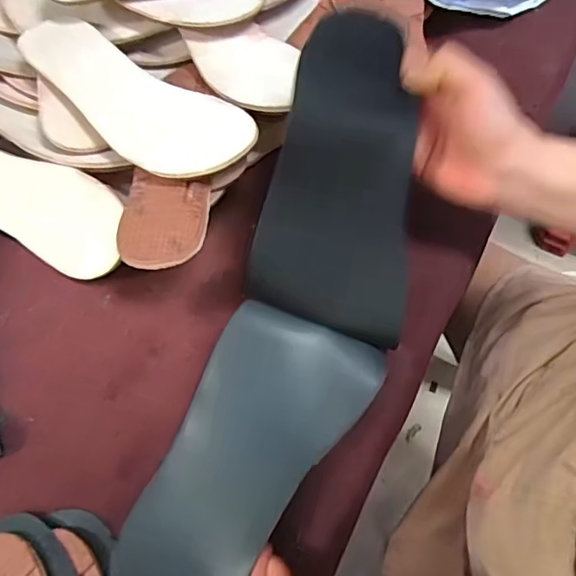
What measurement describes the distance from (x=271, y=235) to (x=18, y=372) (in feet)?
0.725

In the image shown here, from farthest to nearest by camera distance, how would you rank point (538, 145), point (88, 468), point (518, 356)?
point (518, 356) → point (88, 468) → point (538, 145)

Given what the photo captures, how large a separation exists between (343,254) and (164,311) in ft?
0.486

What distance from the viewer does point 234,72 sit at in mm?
422

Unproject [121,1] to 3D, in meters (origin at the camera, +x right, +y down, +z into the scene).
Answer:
(-0.138, -0.239, 0.449)

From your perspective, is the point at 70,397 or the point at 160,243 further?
the point at 70,397

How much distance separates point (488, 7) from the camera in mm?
494

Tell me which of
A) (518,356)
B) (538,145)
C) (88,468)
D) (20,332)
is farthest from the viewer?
(518,356)

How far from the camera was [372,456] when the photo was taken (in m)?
0.374

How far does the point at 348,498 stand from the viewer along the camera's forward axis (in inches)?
14.29

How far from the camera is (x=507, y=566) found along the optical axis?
35.7 cm

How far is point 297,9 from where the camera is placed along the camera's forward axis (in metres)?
0.531

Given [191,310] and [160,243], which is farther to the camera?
[191,310]

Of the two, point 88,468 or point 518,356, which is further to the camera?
point 518,356

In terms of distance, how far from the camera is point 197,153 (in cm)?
38.2

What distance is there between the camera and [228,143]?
1.257 feet

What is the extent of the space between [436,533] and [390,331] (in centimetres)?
20.0

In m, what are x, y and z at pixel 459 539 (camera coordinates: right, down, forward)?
(0.143, 0.210, 0.451)

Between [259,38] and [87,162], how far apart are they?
17.7 cm

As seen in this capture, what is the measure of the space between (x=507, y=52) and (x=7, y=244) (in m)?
0.474

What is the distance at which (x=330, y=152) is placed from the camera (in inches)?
14.28

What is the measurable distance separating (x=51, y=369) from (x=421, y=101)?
1.093ft

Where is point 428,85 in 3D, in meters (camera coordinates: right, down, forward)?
(0.093, -0.134, 0.358)
